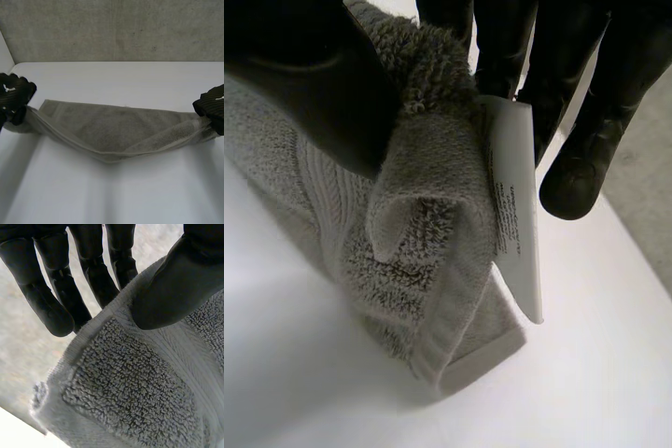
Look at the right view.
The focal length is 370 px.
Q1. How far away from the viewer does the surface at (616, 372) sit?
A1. approx. 42.0 centimeters

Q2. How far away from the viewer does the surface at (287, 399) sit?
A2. approx. 21.6 centimeters

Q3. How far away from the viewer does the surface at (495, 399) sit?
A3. approx. 30.1 centimeters

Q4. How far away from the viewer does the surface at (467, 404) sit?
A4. approx. 28.3 centimeters

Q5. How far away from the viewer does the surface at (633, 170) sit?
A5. approx. 64.7 centimeters

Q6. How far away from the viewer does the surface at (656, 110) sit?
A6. approx. 60.5 centimeters

